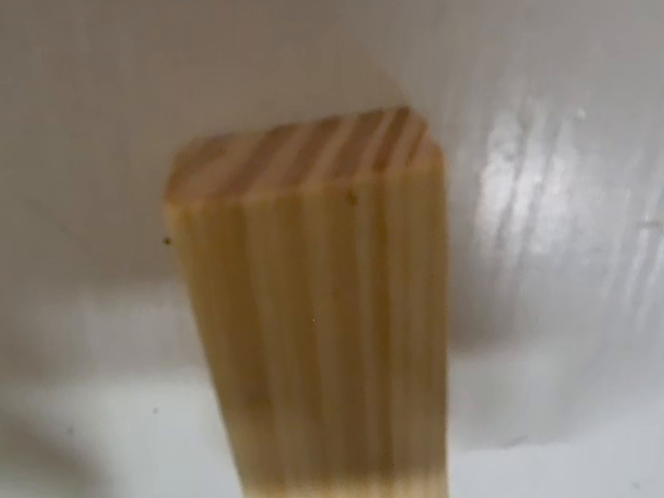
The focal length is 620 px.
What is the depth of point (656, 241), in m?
0.09
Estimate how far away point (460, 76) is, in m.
0.07
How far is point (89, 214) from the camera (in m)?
0.07
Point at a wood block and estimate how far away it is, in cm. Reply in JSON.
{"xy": [302, 211], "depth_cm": 6.1}
